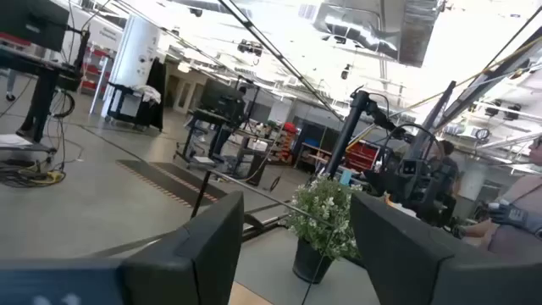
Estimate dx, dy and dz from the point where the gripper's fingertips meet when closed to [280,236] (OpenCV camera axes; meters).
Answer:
(0.006, 0.152, 0.465)

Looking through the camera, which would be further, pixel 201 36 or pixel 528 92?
pixel 201 36

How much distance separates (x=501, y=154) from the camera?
11.903 ft

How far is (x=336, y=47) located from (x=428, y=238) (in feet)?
12.715

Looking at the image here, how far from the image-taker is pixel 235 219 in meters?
0.091

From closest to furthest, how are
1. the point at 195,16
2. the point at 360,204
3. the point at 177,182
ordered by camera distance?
the point at 360,204 < the point at 177,182 < the point at 195,16

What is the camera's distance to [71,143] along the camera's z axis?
8.082ft

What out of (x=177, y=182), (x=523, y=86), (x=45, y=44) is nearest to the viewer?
(x=45, y=44)

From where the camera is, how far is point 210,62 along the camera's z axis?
431.6cm

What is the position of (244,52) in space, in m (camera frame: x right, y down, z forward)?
(-0.449, -1.598, 4.251)

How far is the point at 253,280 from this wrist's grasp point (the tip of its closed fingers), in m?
0.343

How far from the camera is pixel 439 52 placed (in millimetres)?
3066

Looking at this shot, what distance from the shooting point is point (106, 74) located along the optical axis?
377.0cm

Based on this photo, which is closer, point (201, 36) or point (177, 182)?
point (177, 182)

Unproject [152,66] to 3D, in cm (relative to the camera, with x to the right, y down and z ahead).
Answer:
(-167.5, -123.2, 379.6)

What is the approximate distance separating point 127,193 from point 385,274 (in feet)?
7.347

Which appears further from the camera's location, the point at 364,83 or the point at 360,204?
the point at 364,83

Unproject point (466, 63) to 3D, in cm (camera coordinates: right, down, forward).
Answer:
(219.9, -104.8, 309.4)

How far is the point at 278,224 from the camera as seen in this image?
632mm

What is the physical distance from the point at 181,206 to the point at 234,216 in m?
2.197

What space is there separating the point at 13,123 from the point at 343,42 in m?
3.439

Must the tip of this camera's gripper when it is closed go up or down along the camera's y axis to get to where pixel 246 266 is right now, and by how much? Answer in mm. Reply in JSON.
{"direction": "down", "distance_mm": 157}

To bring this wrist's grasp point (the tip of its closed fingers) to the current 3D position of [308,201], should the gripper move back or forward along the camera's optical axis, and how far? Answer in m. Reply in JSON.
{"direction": "forward", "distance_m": 0.395}

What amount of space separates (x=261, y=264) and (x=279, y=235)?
0.406ft

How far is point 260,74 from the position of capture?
428.5 cm

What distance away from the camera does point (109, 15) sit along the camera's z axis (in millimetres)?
3888
